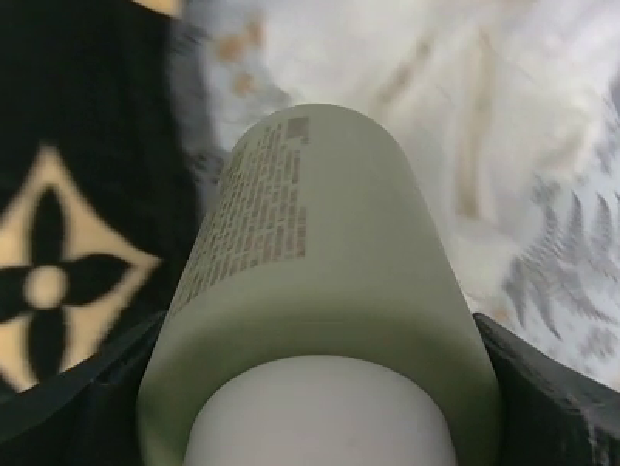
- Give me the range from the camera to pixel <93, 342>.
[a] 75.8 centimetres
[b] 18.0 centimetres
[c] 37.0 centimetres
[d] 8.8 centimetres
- [c] 37.0 centimetres
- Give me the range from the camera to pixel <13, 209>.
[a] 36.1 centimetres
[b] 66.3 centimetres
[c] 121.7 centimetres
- [a] 36.1 centimetres
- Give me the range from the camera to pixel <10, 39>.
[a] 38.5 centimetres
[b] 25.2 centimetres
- [a] 38.5 centimetres
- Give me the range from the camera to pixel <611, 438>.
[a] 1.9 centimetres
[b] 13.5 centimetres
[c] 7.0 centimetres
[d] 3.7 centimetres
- [c] 7.0 centimetres
